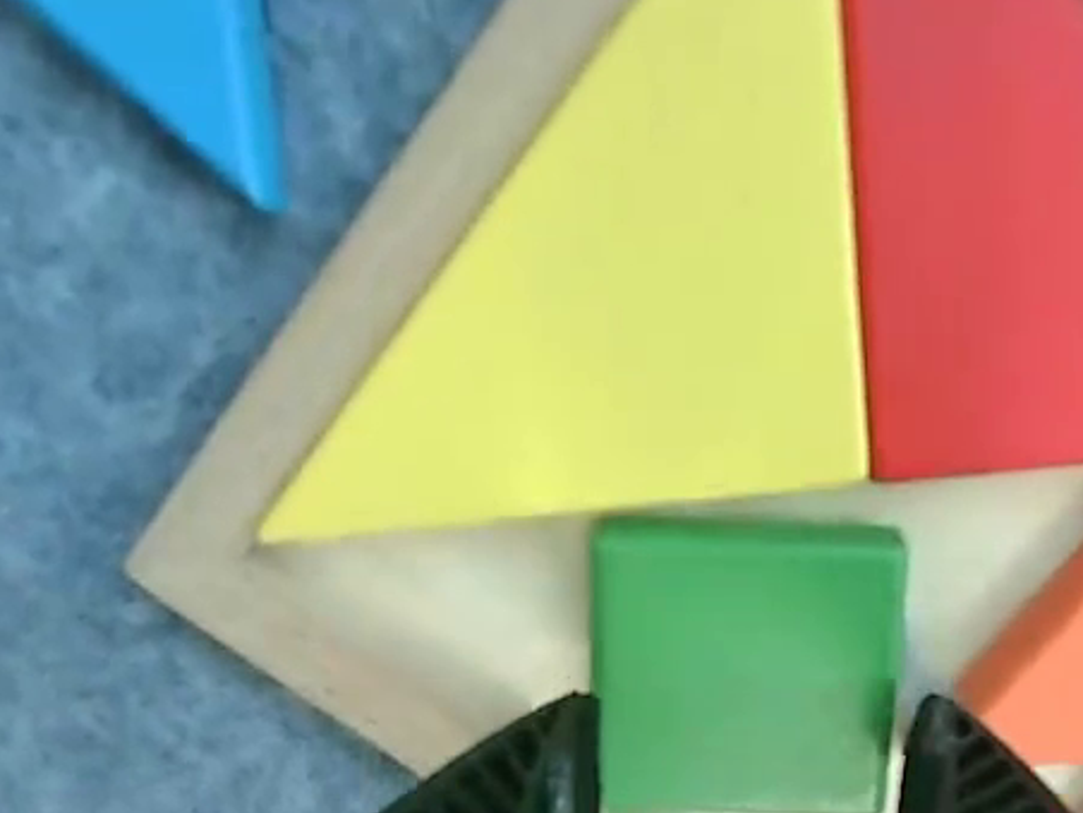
* **the square wooden tray located at x=334, y=651 distance from viewpoint:** 13 cm
* **the green square located at x=748, y=665_width:** 4 cm
* **the red triangle located at x=1077, y=212 z-depth:** 11 cm
* **camera range to the yellow triangle located at x=650, y=310:** 11 cm
* **dist the square wooden tray located at x=334, y=651 to the green square located at x=748, y=665:** 5 cm
